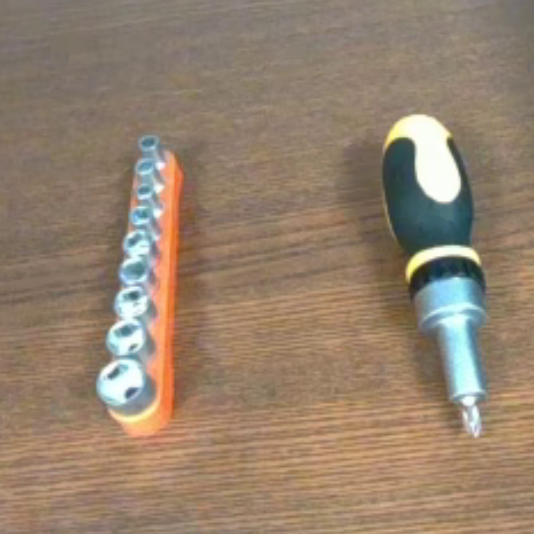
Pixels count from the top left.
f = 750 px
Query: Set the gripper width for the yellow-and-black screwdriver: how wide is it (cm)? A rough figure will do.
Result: 2 cm wide.
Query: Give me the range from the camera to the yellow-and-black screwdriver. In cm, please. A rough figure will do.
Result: It's about 25 cm away.
